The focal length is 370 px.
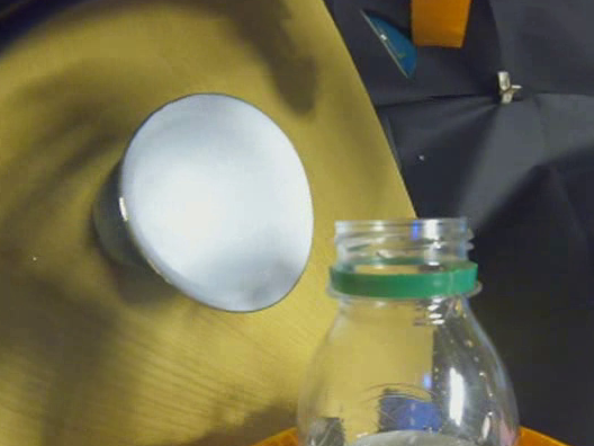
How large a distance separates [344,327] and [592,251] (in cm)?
52.2

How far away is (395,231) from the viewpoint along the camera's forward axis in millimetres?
81

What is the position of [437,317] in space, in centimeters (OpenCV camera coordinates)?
(3.3, 2.5, 7.7)

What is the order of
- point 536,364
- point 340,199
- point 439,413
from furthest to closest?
point 536,364 > point 340,199 > point 439,413

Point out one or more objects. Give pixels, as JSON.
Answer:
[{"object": "teacup", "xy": [209, 199]}]

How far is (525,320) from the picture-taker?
440 mm

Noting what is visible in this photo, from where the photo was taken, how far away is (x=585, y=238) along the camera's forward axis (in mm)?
415

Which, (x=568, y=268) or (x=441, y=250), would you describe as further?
(x=568, y=268)

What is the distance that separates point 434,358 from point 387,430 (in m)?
0.023

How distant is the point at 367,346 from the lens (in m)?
0.080

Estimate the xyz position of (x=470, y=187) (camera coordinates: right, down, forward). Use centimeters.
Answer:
(32.3, -8.7, 62.5)

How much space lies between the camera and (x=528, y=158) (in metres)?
0.553

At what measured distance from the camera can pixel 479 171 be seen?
624 mm

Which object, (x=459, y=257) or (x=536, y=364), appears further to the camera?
(x=536, y=364)

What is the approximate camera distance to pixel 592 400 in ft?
0.991

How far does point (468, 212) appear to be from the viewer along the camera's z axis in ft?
1.988

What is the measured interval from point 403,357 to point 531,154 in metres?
0.645

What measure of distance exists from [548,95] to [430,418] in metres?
0.765
